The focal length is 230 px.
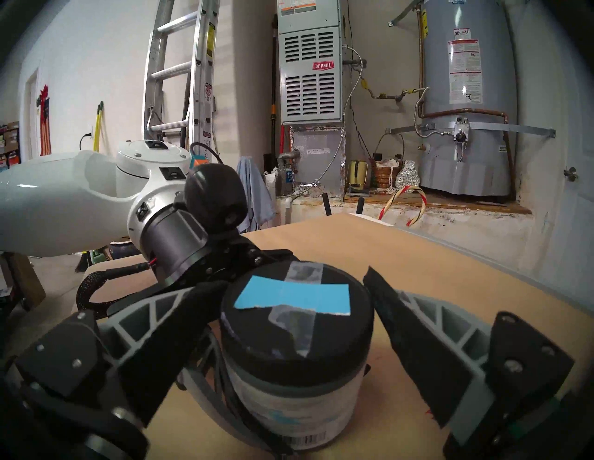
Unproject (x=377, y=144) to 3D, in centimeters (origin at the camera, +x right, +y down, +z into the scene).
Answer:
(68.9, -65.8, 179.1)

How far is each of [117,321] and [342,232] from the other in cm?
35.0

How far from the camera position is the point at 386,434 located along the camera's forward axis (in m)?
0.105

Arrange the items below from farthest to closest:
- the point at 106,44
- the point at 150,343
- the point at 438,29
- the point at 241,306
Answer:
the point at 106,44
the point at 438,29
the point at 241,306
the point at 150,343

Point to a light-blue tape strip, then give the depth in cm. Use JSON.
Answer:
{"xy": [292, 296], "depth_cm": 9.8}

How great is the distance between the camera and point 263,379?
76mm

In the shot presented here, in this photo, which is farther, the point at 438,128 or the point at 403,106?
the point at 403,106

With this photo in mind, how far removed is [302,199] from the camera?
1464 millimetres

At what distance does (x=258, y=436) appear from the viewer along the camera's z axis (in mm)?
90

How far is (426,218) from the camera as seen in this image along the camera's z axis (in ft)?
3.985

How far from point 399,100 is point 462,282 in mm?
1885

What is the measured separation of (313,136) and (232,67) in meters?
0.646

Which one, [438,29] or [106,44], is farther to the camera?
[106,44]

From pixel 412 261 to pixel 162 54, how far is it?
166.9 centimetres

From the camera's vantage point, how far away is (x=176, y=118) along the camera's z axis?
1.468 m

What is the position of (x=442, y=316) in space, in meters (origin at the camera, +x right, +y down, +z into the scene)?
(0.053, 0.032, 0.073)

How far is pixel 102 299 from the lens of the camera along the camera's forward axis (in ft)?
0.707

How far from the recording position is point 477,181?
1.160 metres

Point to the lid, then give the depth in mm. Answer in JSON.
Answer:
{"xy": [296, 340], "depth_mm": 79}
